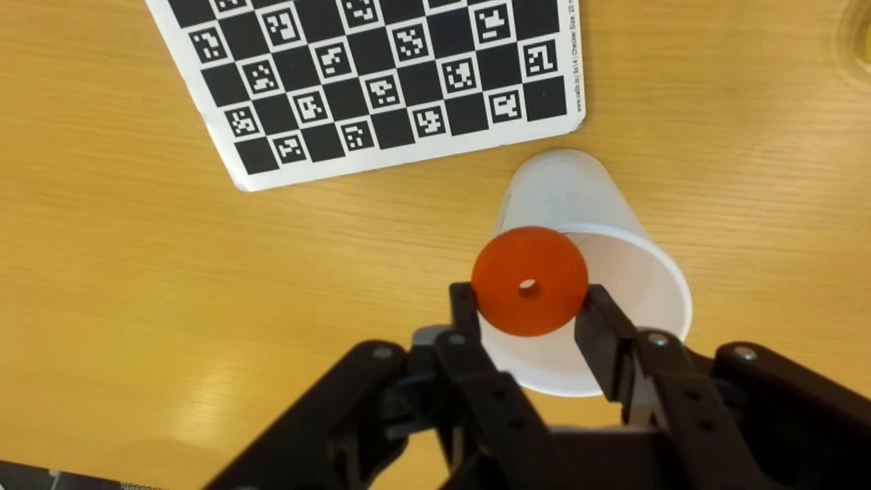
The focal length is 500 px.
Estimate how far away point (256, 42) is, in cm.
24.6
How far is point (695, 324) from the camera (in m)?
0.328
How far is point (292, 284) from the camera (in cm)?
35.9
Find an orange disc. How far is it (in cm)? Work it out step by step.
Pixel: (530, 267)
Endpoints: (515, 229), (546, 334)
Span in pixels = √((546 - 515)² + (334 - 229)²) = 109 px
Actual span ≈ 3.6 cm
Distance from the camera = focal length · actual span / span in pixels = 500 · 3.6 / 109 = 16.5 cm
